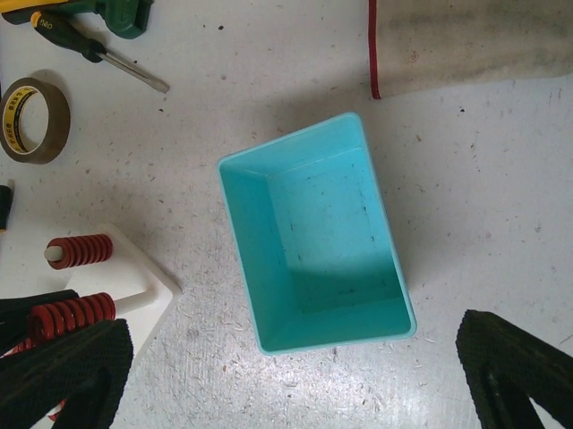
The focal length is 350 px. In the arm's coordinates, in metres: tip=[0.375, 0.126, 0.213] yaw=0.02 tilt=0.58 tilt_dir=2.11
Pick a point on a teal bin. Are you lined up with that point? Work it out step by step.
Teal bin: at (323, 276)
Going straight down, the gripper lands at: (366, 260)
Error right in the image ≈ -0.036 m
Error up in the image ≈ -0.014 m
Image right, in the arm's axes = (cos(yaw), sin(yaw)) = (cos(0.02), sin(0.02)) = (1.000, 0.020)
Image up, in the arm's axes = (-sin(yaw), cos(yaw)) = (-0.020, 1.000)
Move = error right × image right + error up × image up = -0.036 × (1.000, 0.020) + (-0.014) × (-0.020, 1.000) = (-0.036, -0.015) m
Goal = tip + move = (0.375, 0.126) + (-0.036, -0.015) = (0.339, 0.111) m
Length of the move = √((-0.036)² + (-0.015)²) = 0.039 m
Lined up (within 0.02 m)? 0.039 ≥ 0.02, so no
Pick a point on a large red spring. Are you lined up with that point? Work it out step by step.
Large red spring: at (86, 249)
Going straight down, the gripper lands at: (366, 260)
Error right in the image ≈ -0.262 m
Error up in the image ≈ 0.006 m
Image right, in the arm's axes = (cos(yaw), sin(yaw)) = (cos(0.02), sin(0.02)) = (1.000, 0.020)
Image up, in the arm's axes = (-sin(yaw), cos(yaw)) = (-0.020, 1.000)
Move = error right × image right + error up × image up = -0.262 × (1.000, 0.020) + 0.006 × (-0.020, 1.000) = (-0.262, 0.001) m
Goal = tip + move = (0.375, 0.126) + (-0.262, 0.001) = (0.113, 0.127) m
Length of the move = √((-0.262)² + 0.001²) = 0.262 m
Lined up (within 0.02 m)? 0.262 ≥ 0.02, so no
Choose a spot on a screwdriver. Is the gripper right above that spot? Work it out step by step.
Screwdriver: at (48, 24)
Going straight down, the gripper lands at: (366, 260)
Error right in the image ≈ -0.332 m
Error up in the image ≈ 0.248 m
Image right, in the arm's axes = (cos(yaw), sin(yaw)) = (cos(0.02), sin(0.02)) = (1.000, 0.020)
Image up, in the arm's axes = (-sin(yaw), cos(yaw)) = (-0.020, 1.000)
Move = error right × image right + error up × image up = -0.332 × (1.000, 0.020) + 0.248 × (-0.020, 1.000) = (-0.337, 0.241) m
Goal = tip + move = (0.375, 0.126) + (-0.337, 0.241) = (0.038, 0.367) m
Length of the move = √((-0.337)² + 0.241²) = 0.414 m
Lined up (within 0.02 m)? 0.414 ≥ 0.02, so no
